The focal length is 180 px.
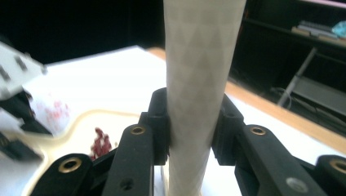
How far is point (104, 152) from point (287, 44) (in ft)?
5.388

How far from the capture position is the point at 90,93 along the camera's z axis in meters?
0.359

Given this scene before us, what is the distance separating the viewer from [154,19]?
145.8 centimetres

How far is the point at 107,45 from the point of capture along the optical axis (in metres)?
1.221

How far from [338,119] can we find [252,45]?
3.334 feet

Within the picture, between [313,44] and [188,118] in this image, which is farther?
[313,44]

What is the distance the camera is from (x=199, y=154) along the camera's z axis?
8.6 centimetres

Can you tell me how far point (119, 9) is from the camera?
1.166m

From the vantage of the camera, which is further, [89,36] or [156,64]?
[89,36]

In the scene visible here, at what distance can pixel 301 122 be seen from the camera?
0.415 metres

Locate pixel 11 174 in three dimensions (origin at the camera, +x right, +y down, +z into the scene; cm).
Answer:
(-19.4, 9.2, 21.3)

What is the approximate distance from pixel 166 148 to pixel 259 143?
4.0 centimetres

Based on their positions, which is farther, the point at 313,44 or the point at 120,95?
the point at 313,44

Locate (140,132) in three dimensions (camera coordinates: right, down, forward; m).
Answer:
(-0.013, 0.014, 0.071)

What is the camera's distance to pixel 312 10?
1293 millimetres

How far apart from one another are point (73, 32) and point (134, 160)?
116.5cm

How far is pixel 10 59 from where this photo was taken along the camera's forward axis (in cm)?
16.1
